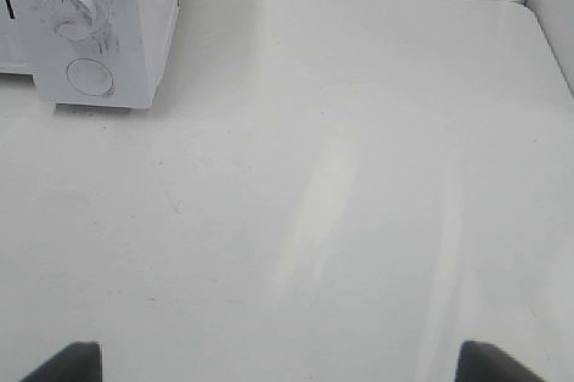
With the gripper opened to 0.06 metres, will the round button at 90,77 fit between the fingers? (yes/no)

Yes.

